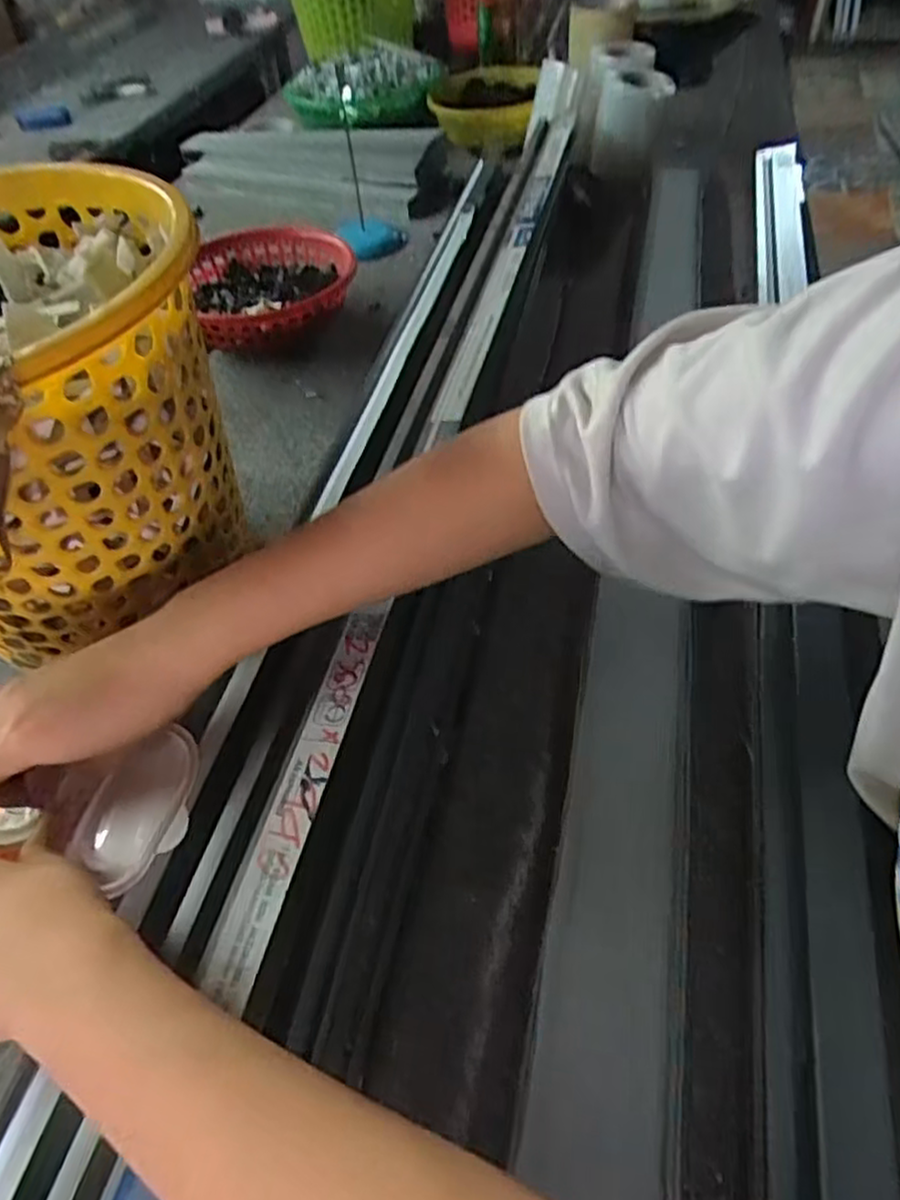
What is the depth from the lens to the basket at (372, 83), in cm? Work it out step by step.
Opposite edges: (287, 84), (436, 83)
Real size parallel to the image plane ≈ 23.9 cm
Size in pixels = √((436 - 287)² + (84 - 83)²) = 149 px
Focal length ≈ 720 px
Distance = focal length × real size / size in pixels = 720 × 23.9 / 149 = 115.5 cm
